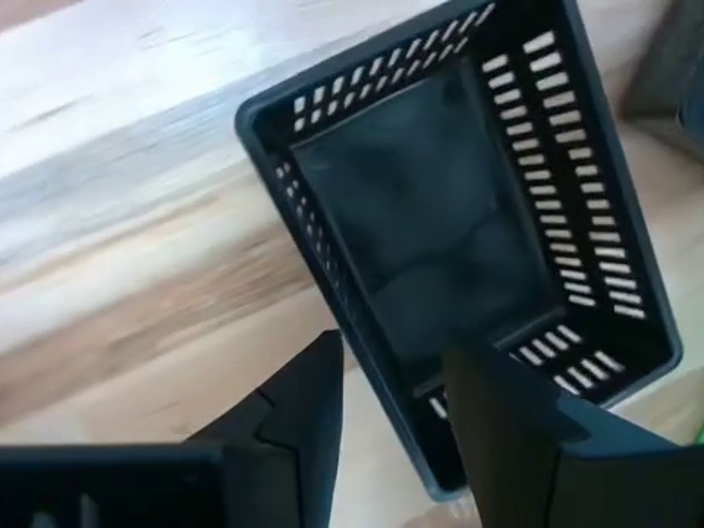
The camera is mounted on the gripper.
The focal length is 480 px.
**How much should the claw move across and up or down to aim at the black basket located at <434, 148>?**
Approximately 2.6 cm right and 3.4 cm up.

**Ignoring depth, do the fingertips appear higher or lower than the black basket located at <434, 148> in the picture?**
In the picture, the fingertips appear lower than the black basket located at <434, 148>.

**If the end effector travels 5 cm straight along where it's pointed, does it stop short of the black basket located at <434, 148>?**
yes

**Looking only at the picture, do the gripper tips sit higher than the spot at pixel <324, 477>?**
Yes.

